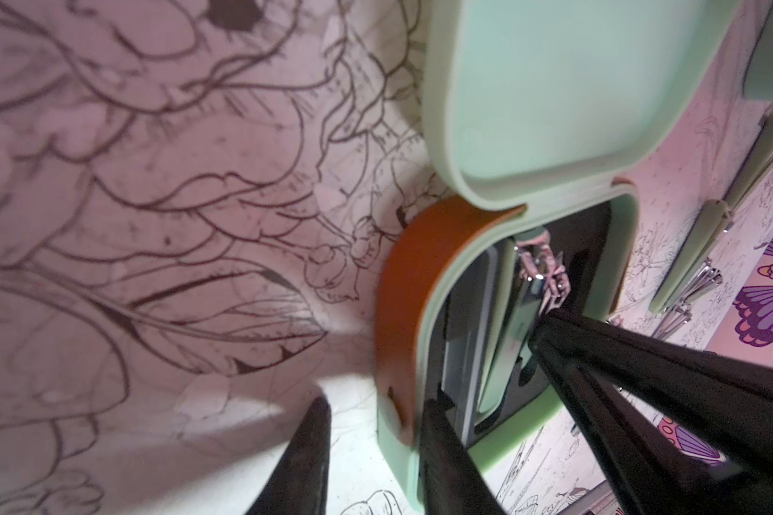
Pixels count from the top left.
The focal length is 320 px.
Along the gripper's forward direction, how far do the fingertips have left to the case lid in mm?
15
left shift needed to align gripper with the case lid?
Nope
